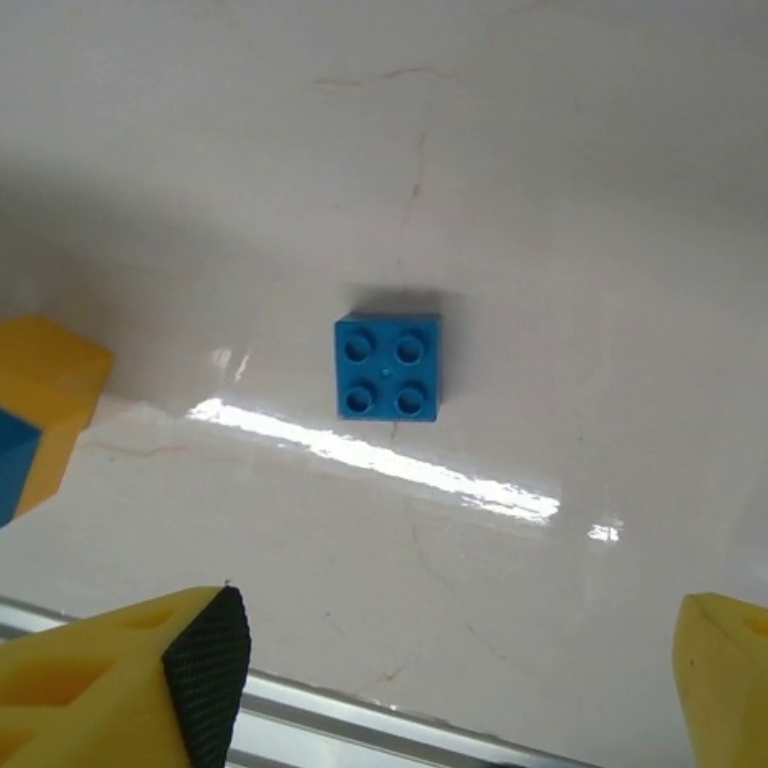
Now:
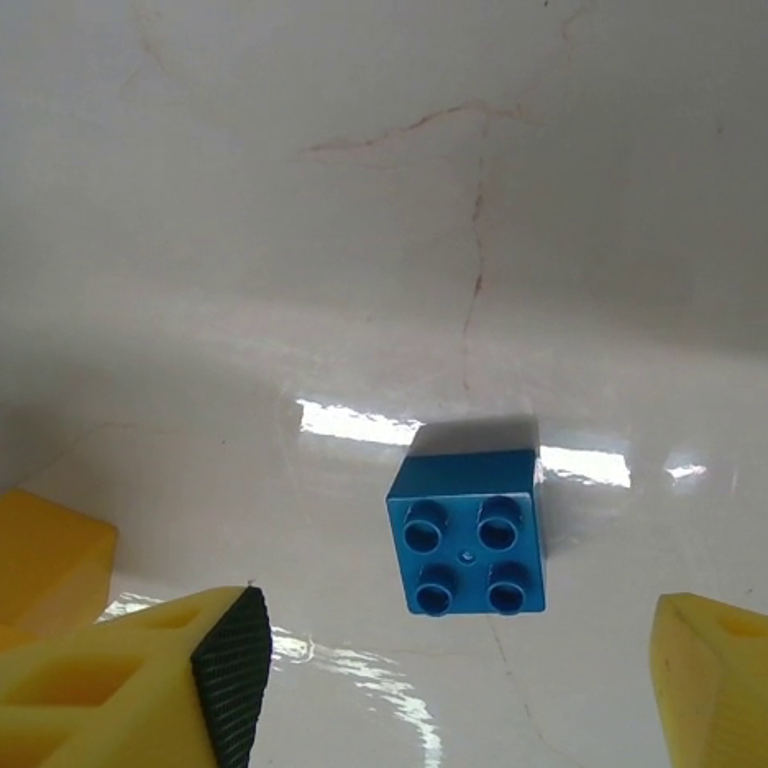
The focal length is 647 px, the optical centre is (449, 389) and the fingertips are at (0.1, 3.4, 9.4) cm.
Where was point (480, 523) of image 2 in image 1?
[398, 342]
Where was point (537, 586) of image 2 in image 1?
[431, 399]
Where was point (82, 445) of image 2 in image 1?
[99, 283]
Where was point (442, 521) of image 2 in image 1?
[371, 341]
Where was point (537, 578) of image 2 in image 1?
[432, 393]
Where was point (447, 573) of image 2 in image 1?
[370, 383]
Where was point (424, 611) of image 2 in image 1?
[350, 411]
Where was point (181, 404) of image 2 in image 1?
[187, 256]
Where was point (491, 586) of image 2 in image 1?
[400, 393]
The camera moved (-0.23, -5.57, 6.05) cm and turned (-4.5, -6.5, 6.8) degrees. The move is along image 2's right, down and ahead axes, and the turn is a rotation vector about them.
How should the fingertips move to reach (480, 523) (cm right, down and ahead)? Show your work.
Match in image 1: (398, 342)
Lens distortion: small
Without the rotation = (398, 342) rotated by (4.5, 6.5, -6.8) degrees = (463, 293)
Parallax in y = 293 - 523 = -230 px
Pixels from centre = 293 - 389 = -96 px
Depth = (focal length * move down - pixels from centre * move ahead) / parallax = (647 * (-5.57) - (-96) * 6.05) / (-230) = (-3603.79 - (-580.8)) / (-230) = -3022.99 / (-230) = 13.1 cm
Right of the camera = (x - centre x) * depth / focal length = (480 - 449) * 13.1 / 647 = 0.6 cm
Down from the camera = (y - centre y) * depth / focal length = (523 - 389) * 13.1 / 647 = 2.7 cm
Offset = (right, down, depth) - fingertips = (0.6, 2.7, 13.1) - (0.1, 3.4, 9.4) = (0.5, -0.7, 3.7) cm
Between the fingers? no
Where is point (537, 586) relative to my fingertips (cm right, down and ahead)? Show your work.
Match in image 1: (431, 399)
Lens distortion: small
Without the rotation = (431, 399) rotated by (4.5, 6.5, -6.8) degrees = (503, 346)
Parallax in y = 346 - 586 = -240 px
Pixels from centre = 346 - 389 = -43 px
Depth = (focal length * move down - pixels from centre * move ahead) / parallax = (647 * (-5.57) - (-43) * 6.05) / (-240) = (-3603.79 - (-260.15)) / (-240) = -3343.64 / (-240) = 13.9 cm
Right of the camera = (x - centre x) * depth / focal length = (537 - 449) * 13.9 / 647 = 1.9 cm
Down from the camera = (y - centre y) * depth / focal length = (586 - 389) * 13.9 / 647 = 4.2 cm
Offset = (right, down, depth) - fingertips = (1.9, 4.2, 13.9) - (0.1, 3.4, 9.4) = (1.8, 0.8, 4.5) cm
Between the fingers? no
